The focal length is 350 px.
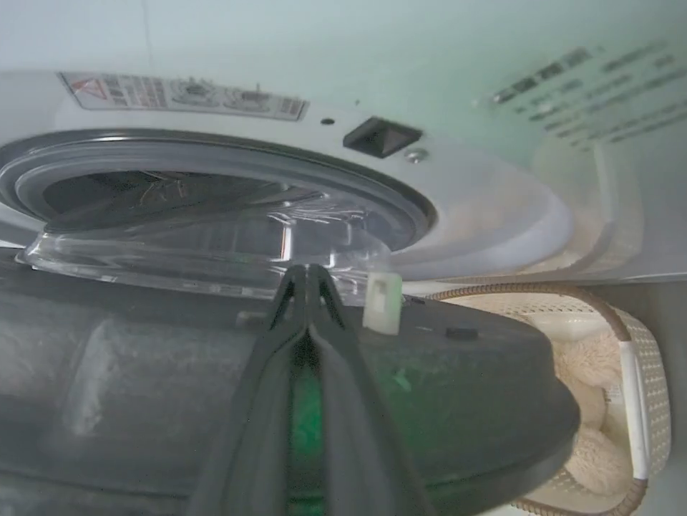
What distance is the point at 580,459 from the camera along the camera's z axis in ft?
1.330

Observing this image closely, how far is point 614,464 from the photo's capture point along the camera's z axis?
0.389 metres

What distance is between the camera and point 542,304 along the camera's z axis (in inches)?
17.93

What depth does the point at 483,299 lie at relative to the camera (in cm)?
47.5

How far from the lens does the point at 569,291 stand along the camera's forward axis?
39.9 centimetres

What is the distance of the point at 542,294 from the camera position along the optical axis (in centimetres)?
42.4

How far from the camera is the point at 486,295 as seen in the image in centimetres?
47.6
